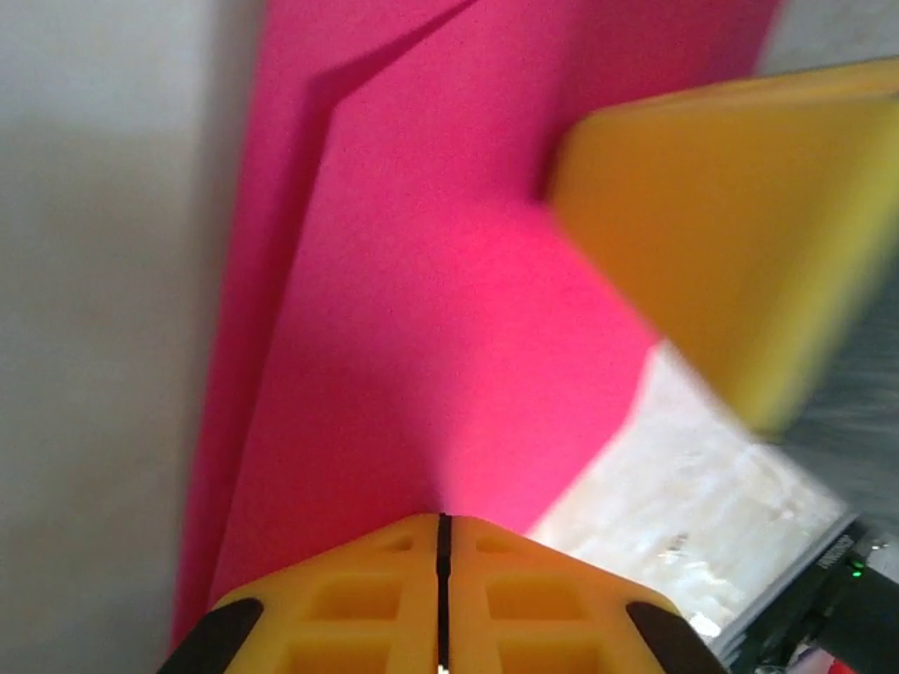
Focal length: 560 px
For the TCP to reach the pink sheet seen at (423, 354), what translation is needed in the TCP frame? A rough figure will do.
Left: 0 cm, up: 4 cm, forward: 0 cm
